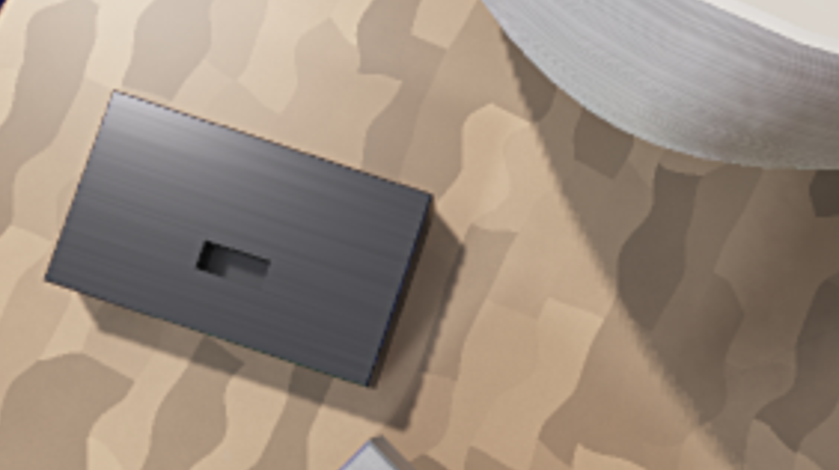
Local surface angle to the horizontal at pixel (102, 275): 0°
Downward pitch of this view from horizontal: 79°
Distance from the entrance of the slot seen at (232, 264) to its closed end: 8 mm
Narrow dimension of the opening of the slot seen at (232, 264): 6 mm
